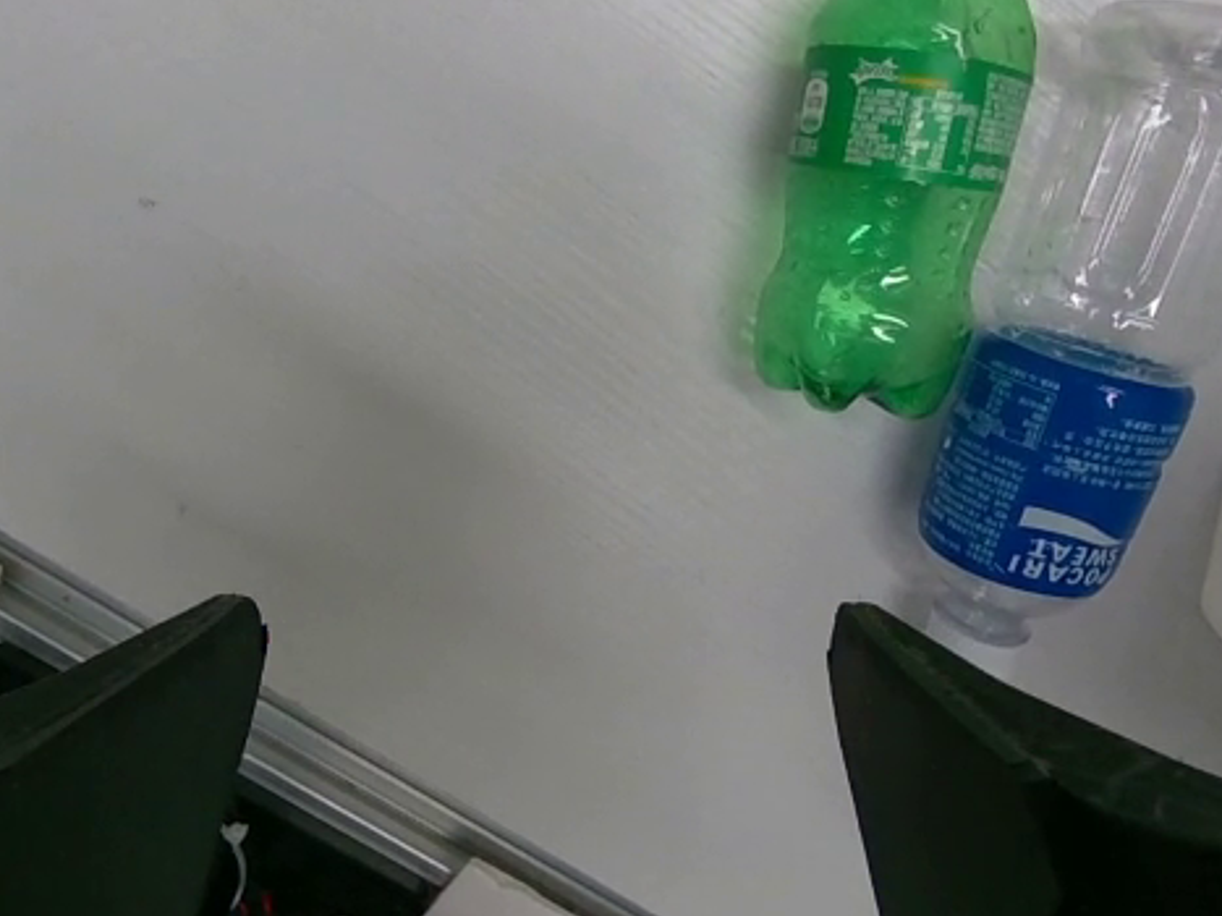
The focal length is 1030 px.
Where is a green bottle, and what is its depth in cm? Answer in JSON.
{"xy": [919, 64], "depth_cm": 26.2}
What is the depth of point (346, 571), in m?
0.37
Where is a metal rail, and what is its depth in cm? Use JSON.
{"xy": [48, 613], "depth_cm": 38.2}
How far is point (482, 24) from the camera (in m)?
0.31
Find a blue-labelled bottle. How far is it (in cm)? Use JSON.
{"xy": [1191, 103], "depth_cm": 30.9}
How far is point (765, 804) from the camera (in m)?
0.40
